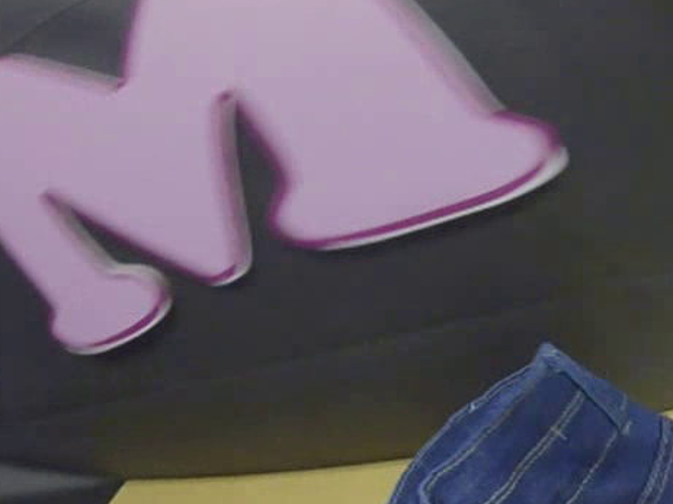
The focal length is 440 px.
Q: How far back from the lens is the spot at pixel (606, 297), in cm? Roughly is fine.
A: 26 cm.
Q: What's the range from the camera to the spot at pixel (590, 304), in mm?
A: 263 mm.
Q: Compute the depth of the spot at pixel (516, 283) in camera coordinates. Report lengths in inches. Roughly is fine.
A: 10 in.
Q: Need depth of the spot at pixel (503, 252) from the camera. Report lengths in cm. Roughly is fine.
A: 25 cm.
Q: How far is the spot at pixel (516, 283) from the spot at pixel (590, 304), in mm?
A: 59 mm.
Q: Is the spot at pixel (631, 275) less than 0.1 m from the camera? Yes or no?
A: No.
